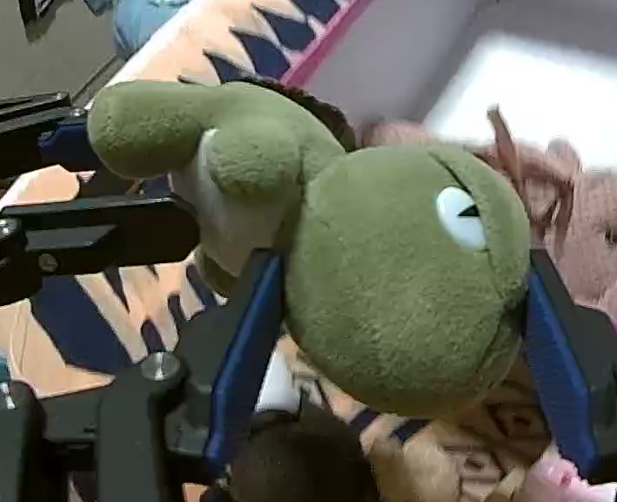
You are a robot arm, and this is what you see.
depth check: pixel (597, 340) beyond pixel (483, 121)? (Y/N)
N

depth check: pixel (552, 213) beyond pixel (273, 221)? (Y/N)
Y

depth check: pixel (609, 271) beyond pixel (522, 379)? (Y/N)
N

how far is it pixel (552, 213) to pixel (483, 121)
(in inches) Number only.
4.7

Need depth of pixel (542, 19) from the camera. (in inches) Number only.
12.9

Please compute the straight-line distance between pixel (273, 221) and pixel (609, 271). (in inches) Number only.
6.0

